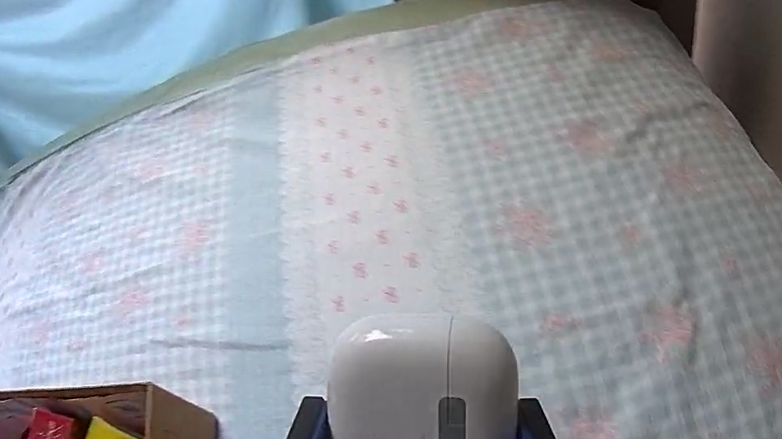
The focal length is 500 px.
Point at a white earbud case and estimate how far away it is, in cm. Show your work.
Pixel: (425, 434)
Endpoints: (332, 431), (516, 436)
Size in pixels = √((516 − 332)² + (436 − 431)²) = 184 px
Actual size ≈ 3.9 cm
Distance = focal length × actual size ÷ size in pixels = 500 × 3.9 ÷ 184 = 10.6 cm
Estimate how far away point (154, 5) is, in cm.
75.0
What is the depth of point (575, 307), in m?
0.393
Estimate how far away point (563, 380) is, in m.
0.369
